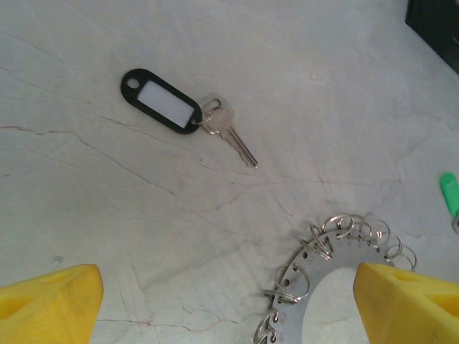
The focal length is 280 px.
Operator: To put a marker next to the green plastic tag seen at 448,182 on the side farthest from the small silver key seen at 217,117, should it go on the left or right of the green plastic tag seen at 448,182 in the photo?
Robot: Right.
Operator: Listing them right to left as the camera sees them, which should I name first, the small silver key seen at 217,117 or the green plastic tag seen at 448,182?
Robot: The green plastic tag.
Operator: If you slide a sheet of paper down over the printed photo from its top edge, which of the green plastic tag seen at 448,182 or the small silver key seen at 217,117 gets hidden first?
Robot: The small silver key.
